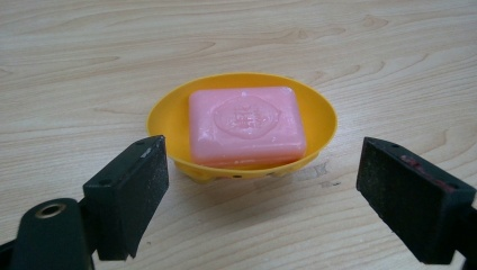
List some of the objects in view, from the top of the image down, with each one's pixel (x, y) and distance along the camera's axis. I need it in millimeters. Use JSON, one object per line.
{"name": "yellow soap dish", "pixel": [169, 116], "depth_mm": 169}
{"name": "pink soap bar", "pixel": [242, 127], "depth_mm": 159}

